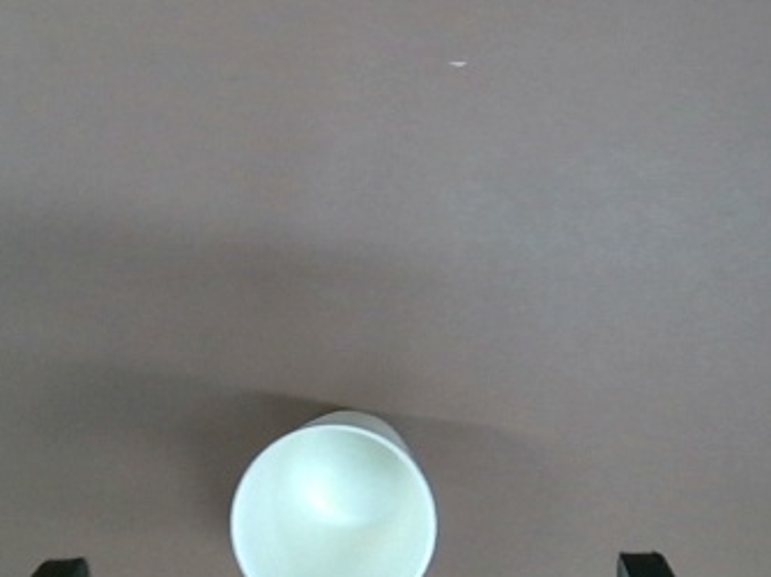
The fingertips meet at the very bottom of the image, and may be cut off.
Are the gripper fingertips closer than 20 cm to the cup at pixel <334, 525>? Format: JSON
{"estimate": false}
